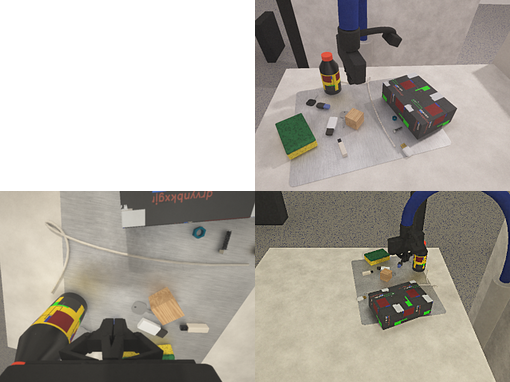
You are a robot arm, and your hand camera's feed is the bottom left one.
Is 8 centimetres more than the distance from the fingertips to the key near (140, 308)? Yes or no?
no
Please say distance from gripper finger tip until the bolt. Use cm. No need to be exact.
approximately 18 centimetres
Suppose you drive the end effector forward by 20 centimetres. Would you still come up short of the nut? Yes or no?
no
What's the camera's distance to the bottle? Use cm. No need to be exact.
approximately 15 centimetres
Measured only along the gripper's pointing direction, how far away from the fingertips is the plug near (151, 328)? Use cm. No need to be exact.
approximately 7 centimetres
